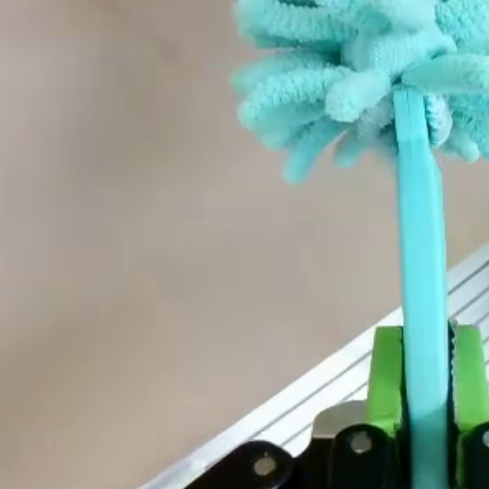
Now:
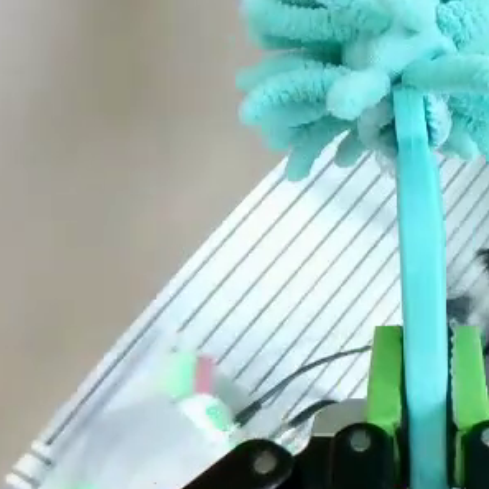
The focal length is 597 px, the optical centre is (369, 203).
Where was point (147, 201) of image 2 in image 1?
[202, 369]
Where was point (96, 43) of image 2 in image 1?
[183, 217]
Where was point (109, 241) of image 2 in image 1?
[160, 396]
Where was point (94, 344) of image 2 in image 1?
[125, 479]
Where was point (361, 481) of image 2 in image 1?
on the gripper
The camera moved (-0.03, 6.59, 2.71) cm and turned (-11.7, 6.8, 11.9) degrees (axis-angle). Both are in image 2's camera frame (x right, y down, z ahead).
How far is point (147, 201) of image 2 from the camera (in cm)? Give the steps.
Same point in image 1: (202, 369)
Lens distortion: too large to triangulate
Estimated depth ≈ 39.4 cm
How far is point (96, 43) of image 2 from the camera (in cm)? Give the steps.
Same point in image 1: (183, 217)
Lens distortion: too large to triangulate
Estimated depth ≈ 35.4 cm
